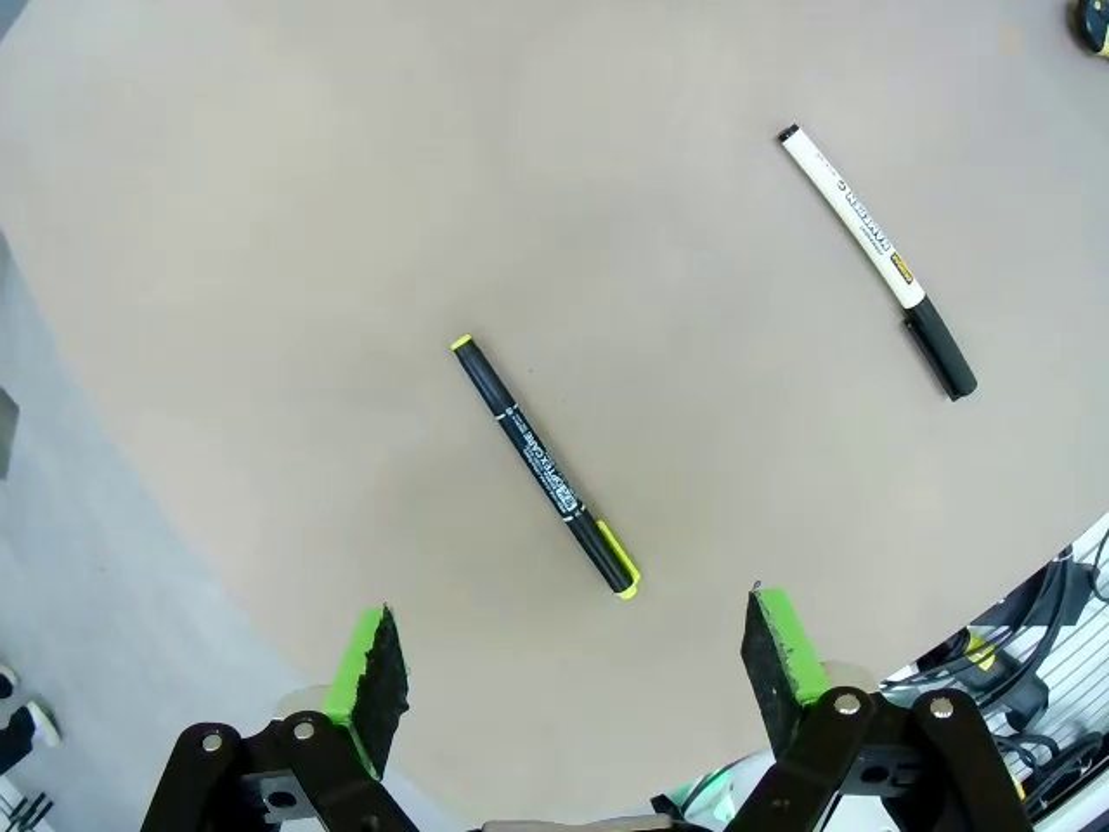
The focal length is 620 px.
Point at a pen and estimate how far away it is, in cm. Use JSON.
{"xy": [543, 465], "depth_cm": 25.4}
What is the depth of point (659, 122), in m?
0.218
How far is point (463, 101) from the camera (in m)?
0.217
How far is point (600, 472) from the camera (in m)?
0.265
